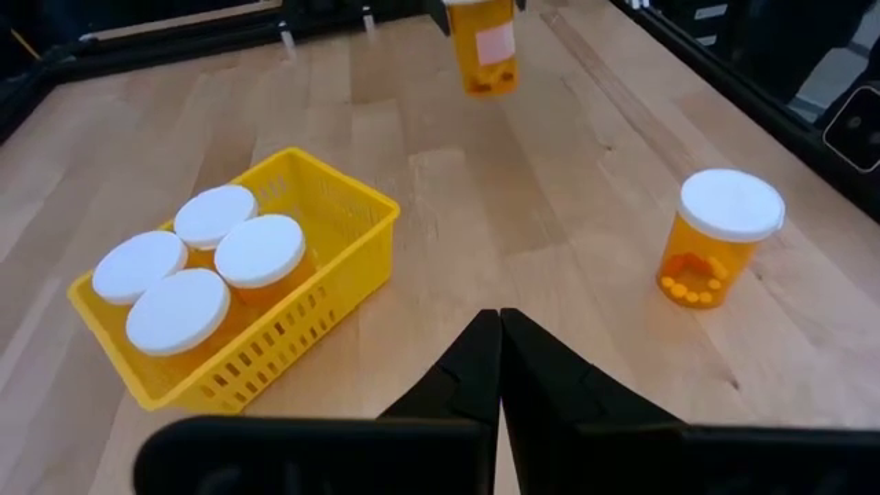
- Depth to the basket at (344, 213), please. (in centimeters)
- approximately 29.1 centimeters
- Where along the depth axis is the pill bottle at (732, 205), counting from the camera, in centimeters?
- approximately 20.7 centimeters
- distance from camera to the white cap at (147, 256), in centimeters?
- approximately 22.3 centimeters
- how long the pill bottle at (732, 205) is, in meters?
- approximately 0.074 meters
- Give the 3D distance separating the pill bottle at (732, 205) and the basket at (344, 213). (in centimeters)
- approximately 21.7 centimeters
